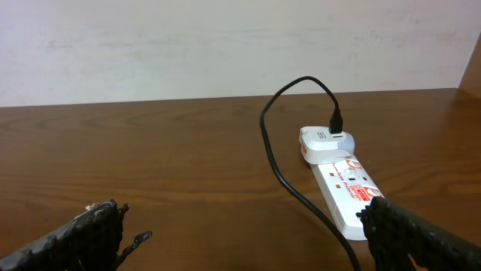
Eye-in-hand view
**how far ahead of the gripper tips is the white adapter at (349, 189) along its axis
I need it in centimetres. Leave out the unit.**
17.0

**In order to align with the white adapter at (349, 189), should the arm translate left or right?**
right

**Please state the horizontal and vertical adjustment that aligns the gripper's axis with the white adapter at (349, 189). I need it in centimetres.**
right: 13.4, down: 11.2

